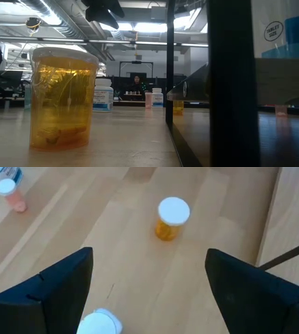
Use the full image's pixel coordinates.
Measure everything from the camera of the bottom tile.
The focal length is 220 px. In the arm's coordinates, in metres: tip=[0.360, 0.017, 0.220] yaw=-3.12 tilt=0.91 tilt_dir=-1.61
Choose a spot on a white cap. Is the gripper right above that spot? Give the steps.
White cap: pixel (97, 327)
Spot straight below the gripper: (125, 323)
Offset right in the image ≈ -0.033 m
Offset up in the image ≈ -0.014 m
Image right, in the arm's axes = (cos(yaw), sin(yaw)) = (cos(-3.12), sin(-3.12)) = (-1.000, -0.022)
Image up, in the arm's axes = (-sin(yaw), cos(yaw)) = (0.022, -1.000)
Move = offset right × image right + offset up × image up = -0.033 × (-1.000, -0.022) + (-0.014) × (0.022, -1.000) = (0.033, 0.015) m
Target = tip + move = (0.360, 0.017) + (0.033, 0.015) = (0.393, 0.032) m
Distance to move = √(0.033² + 0.015²) = 0.036 m
Lined up (within 0.02 m)? 0.036 ≥ 0.02, so no
